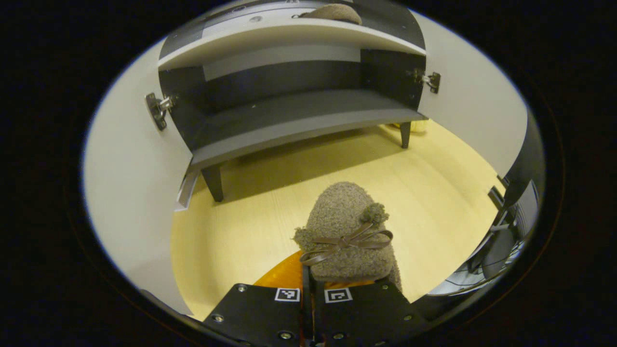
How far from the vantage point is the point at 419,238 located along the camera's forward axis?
170 millimetres

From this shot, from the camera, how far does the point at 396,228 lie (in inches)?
7.49

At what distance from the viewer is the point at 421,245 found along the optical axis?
16.1 centimetres

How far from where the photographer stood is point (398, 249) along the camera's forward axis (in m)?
0.165

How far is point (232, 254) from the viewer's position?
7.11 inches

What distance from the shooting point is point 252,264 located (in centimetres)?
17.1

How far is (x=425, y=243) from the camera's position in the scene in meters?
0.161
